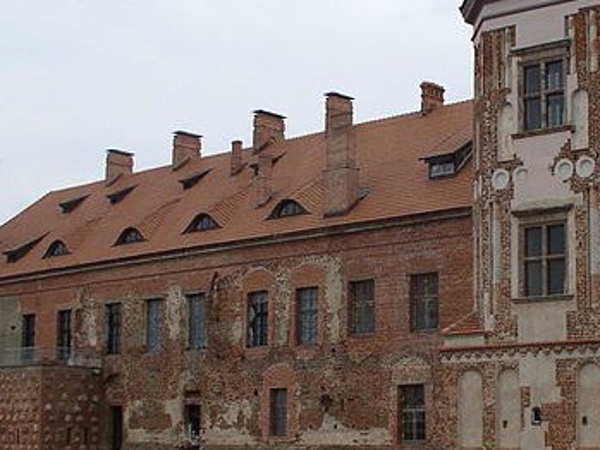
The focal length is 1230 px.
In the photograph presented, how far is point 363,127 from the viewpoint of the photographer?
3439 cm

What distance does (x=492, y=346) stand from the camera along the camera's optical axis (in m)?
22.5

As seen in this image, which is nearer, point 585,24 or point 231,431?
point 585,24

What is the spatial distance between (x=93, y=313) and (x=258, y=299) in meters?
7.22

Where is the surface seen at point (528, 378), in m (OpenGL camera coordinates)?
(4.12, -2.78, -21.90)

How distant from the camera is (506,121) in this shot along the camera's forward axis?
23.2 meters

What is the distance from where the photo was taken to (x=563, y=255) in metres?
22.0

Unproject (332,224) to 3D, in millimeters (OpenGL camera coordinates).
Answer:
(783, 19, -29454)

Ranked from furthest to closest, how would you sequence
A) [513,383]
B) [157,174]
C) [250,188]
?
[157,174] > [250,188] > [513,383]

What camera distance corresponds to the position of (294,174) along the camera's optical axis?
3423 centimetres

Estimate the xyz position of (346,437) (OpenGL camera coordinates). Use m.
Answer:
(1.06, -4.88, -28.19)

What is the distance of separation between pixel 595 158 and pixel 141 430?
17.3 meters

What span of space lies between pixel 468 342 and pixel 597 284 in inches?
111

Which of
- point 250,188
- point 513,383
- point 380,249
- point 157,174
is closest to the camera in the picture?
point 513,383

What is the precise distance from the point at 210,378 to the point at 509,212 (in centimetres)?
1216

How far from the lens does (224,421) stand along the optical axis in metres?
31.7

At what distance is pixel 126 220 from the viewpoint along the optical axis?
39006 millimetres

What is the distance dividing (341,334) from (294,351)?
1711 mm

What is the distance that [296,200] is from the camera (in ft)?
103

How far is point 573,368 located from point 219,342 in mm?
12815

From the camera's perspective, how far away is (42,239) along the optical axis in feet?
137

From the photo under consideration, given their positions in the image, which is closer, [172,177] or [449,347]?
[449,347]

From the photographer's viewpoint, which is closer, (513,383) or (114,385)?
(513,383)
